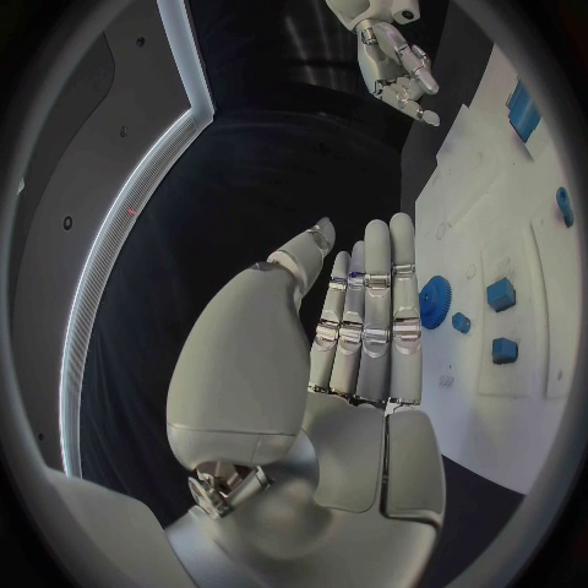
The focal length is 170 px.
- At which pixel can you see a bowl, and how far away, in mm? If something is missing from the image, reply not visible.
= not visible
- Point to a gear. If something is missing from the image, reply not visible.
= (435,297)
